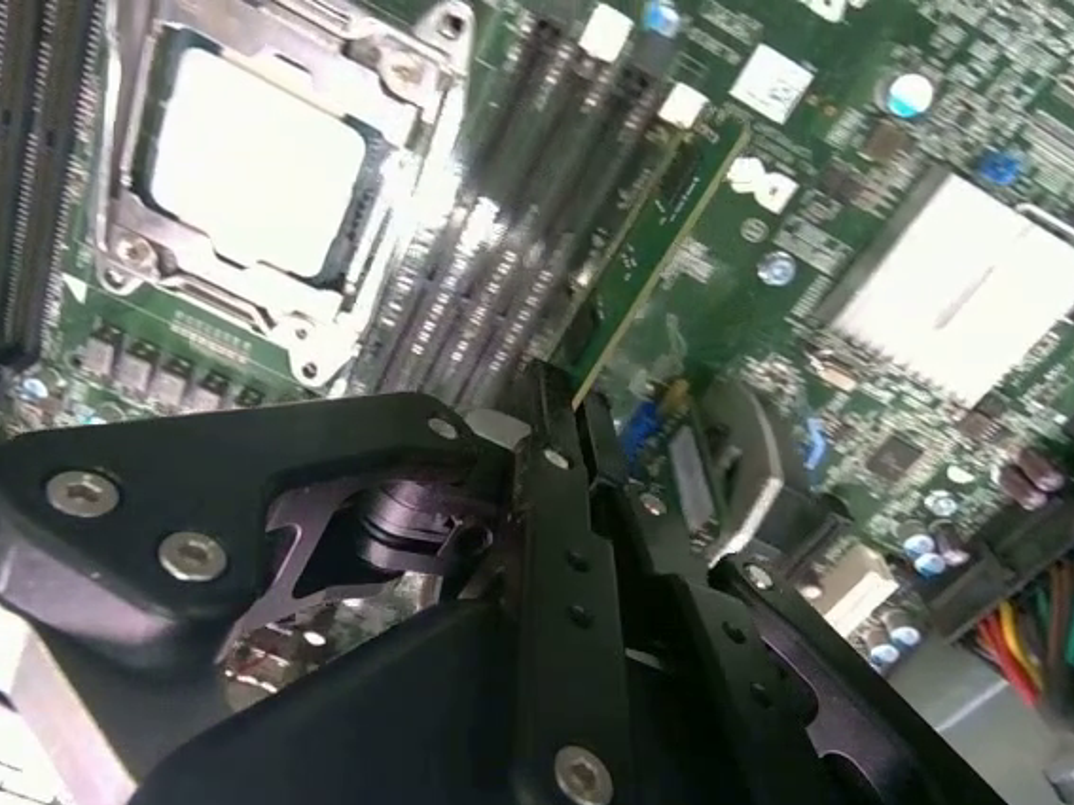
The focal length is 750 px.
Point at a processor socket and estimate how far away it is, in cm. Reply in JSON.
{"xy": [283, 127], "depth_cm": 16.8}
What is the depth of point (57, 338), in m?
0.211
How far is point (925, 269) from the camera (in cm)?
16.8
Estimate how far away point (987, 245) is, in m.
0.165
